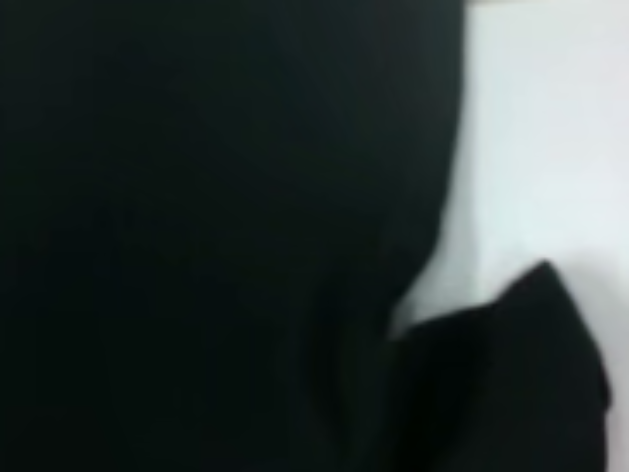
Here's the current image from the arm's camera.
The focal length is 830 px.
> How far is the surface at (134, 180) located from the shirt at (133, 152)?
Somewhere around 0.014 m.
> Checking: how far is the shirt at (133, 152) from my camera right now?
It's roughly 0.344 m from the lens.
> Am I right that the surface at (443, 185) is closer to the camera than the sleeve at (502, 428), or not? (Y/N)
N
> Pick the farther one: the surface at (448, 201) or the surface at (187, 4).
I'd go with the surface at (187, 4).
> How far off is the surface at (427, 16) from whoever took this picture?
The camera is 0.329 m from the surface at (427, 16).
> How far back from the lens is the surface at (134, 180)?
0.338 m.
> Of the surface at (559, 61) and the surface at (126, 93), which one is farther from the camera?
The surface at (126, 93) is more distant.
